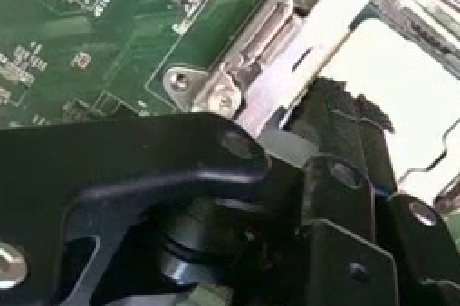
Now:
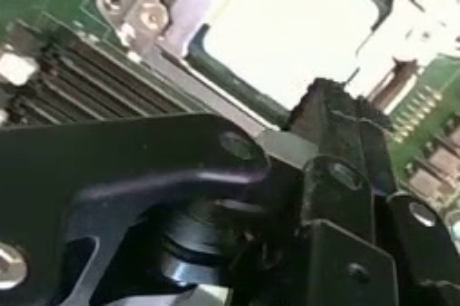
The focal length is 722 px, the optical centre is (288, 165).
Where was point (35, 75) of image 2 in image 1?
hidden
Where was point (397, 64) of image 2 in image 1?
out of view
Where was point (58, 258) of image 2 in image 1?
on the gripper
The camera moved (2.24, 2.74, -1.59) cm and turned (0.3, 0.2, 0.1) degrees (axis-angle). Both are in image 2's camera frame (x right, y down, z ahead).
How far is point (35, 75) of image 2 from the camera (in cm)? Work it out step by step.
In image 1: hidden, so can't triangulate
Depth by eye ≈ 21.8 cm
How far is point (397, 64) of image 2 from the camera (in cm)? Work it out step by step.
In image 1: out of view, so can't triangulate
Depth by eye ≈ 22.7 cm
